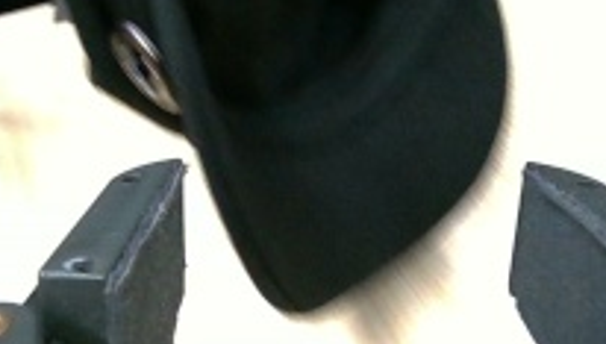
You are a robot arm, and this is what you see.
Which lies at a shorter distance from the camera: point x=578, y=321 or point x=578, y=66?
Point x=578, y=321.
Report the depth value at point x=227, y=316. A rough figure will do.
Around 30 cm.
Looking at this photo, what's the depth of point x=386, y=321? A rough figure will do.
Around 29 cm.
